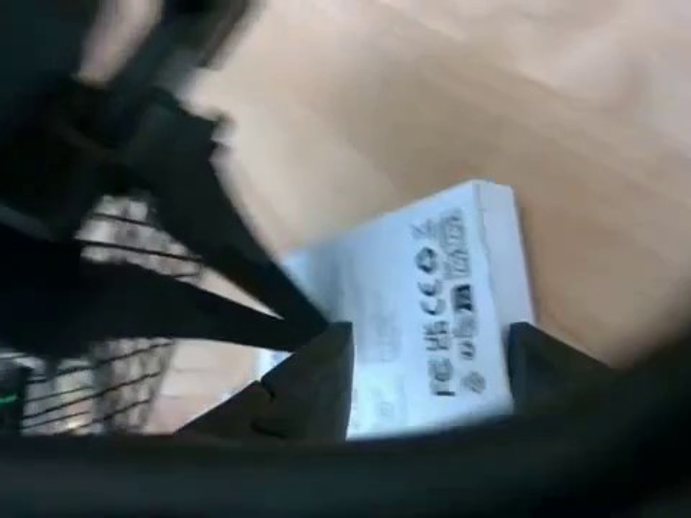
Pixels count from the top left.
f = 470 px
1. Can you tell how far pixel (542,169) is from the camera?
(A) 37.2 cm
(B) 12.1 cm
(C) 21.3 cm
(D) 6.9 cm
B
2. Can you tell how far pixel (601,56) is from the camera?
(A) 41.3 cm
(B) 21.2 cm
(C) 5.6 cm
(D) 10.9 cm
D
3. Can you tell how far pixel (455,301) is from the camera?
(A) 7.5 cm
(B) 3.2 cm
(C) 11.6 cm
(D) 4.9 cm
C
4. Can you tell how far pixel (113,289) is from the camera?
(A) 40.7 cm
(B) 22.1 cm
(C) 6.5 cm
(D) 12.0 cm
D
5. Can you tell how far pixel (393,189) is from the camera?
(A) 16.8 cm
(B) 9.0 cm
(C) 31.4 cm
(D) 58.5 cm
A
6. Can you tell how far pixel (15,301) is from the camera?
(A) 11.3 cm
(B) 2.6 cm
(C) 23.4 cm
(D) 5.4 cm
A
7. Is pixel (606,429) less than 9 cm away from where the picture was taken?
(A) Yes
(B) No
A
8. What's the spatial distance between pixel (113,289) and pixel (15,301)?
2.0 cm
